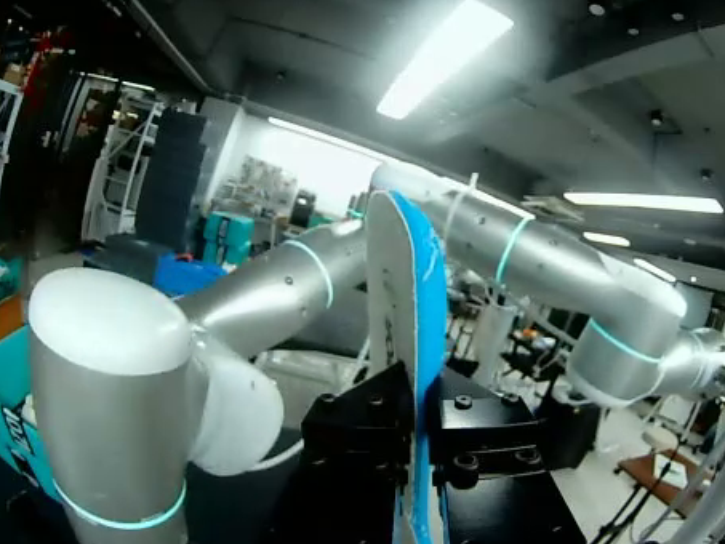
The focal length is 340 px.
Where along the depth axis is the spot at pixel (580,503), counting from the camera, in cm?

142 cm, roughly.

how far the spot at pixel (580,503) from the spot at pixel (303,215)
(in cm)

622 cm

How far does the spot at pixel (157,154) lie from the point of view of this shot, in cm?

The depth is 150 cm.

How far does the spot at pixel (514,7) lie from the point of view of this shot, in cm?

I'd say 190 cm.

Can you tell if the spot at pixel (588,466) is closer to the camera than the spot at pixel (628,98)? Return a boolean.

True

